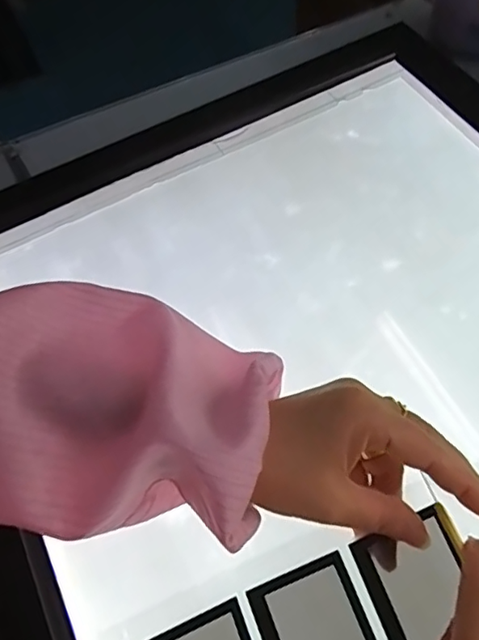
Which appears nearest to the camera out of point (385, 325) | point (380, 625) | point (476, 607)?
point (476, 607)

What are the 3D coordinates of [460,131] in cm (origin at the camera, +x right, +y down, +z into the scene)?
(19.1, -16.4, 43.3)

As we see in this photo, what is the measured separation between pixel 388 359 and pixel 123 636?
8.51 inches

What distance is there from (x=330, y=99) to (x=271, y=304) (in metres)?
0.211

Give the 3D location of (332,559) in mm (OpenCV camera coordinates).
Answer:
(48, 119, 286)

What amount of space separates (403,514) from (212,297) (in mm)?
185

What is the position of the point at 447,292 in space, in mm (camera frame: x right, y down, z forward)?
(148, -22, 371)

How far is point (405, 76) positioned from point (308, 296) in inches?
9.82

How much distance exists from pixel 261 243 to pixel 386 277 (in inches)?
3.74

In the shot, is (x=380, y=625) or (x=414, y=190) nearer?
(x=380, y=625)

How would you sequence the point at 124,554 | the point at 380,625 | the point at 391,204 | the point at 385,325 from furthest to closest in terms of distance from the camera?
the point at 391,204 > the point at 385,325 > the point at 124,554 > the point at 380,625

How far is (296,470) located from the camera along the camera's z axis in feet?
0.871

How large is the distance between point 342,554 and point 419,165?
29.5 cm

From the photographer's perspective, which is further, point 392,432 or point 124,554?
point 124,554

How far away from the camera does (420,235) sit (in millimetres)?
390

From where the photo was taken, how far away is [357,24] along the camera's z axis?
54.3cm

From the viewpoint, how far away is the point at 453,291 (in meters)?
0.371

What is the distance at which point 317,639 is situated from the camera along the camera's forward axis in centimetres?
28.5

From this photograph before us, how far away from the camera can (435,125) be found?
1.416ft

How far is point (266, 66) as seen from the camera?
1.716 feet

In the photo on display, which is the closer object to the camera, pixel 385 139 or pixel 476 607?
pixel 476 607

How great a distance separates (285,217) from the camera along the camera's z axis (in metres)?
0.401

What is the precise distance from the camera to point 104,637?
28.7 cm
